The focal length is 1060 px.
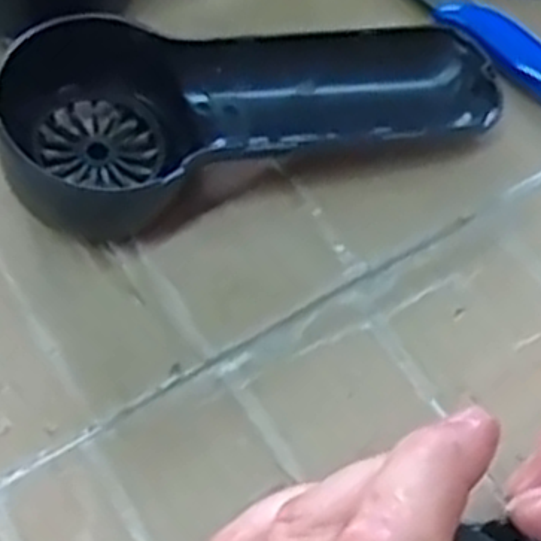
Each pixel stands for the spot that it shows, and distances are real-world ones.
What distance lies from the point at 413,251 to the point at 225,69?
3.13 inches

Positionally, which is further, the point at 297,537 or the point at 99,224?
the point at 99,224

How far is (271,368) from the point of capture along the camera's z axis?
0.993ft

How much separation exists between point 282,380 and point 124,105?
0.328ft

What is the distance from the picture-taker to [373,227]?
32.4cm

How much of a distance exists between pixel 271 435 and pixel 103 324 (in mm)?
60

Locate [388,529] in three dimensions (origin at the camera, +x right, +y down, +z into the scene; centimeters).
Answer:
(2.3, 5.0, 20.3)

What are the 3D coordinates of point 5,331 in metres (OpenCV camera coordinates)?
(-0.077, 0.018, 0.305)

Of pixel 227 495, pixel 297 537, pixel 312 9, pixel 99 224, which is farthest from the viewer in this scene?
pixel 312 9

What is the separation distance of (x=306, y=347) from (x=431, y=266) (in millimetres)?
47

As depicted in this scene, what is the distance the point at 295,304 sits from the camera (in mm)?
313

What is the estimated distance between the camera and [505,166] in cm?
33.6

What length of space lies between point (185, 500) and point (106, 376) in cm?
4.3

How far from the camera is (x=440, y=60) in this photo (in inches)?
13.41

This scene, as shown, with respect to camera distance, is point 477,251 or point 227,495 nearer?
point 227,495

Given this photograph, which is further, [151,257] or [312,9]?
[312,9]

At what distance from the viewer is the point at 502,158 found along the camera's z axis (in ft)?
1.106

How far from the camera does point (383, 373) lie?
30.4 cm

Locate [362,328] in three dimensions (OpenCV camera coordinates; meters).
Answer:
(0.027, 0.017, 0.308)

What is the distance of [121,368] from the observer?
0.302 m

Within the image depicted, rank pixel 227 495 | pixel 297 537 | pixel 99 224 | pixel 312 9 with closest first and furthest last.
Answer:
pixel 297 537, pixel 227 495, pixel 99 224, pixel 312 9

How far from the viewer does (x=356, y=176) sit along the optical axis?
331 millimetres

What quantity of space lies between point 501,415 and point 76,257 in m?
0.132
